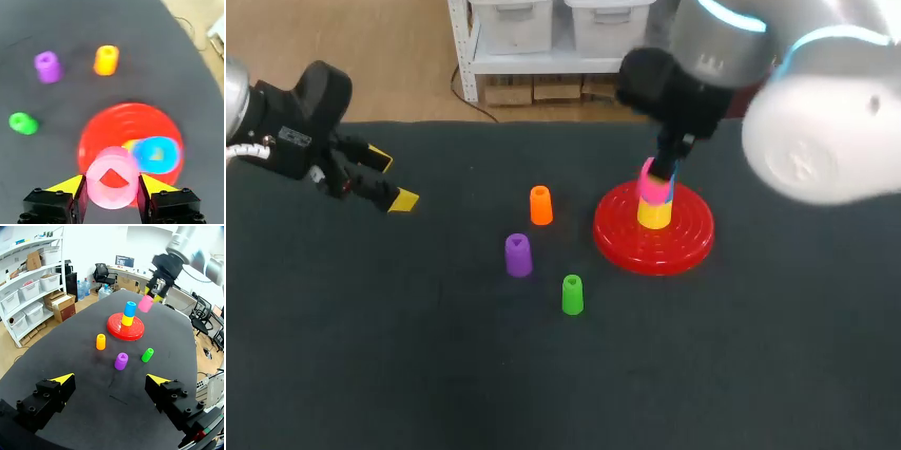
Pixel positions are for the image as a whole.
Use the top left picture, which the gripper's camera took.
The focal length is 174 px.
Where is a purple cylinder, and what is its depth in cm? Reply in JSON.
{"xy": [48, 66], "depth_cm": 24.3}
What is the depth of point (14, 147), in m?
0.256
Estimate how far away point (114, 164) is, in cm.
11.4
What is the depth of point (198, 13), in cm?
142.4
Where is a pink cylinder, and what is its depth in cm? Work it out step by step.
Location: (112, 199)
Opposite edges: (86, 178), (138, 178)
Size in pixels = 138 − 86 = 52 px
True size ≈ 3.6 cm
Depth = focal length × true size / size in pixels = 174 × 3.6 / 52 = 12.0 cm
